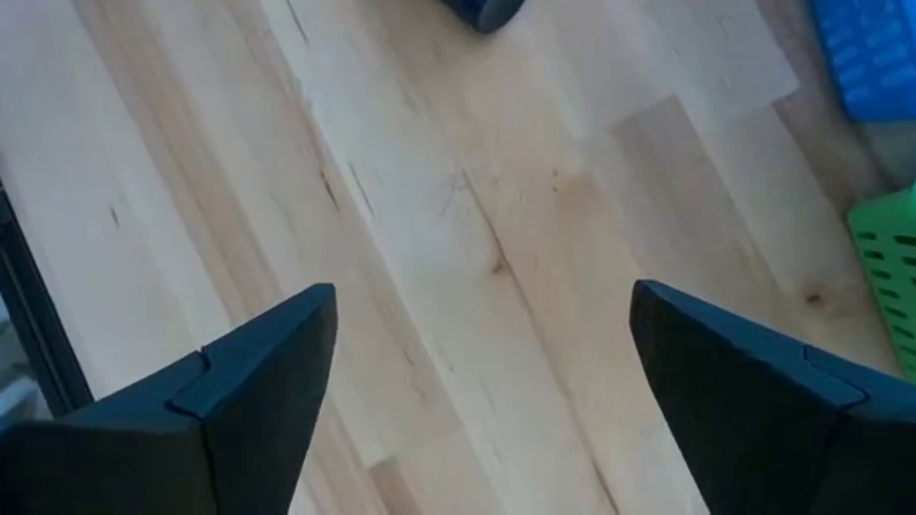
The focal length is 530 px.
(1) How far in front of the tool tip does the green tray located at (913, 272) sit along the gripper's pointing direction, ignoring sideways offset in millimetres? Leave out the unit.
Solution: 50
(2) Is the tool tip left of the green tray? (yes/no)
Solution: yes
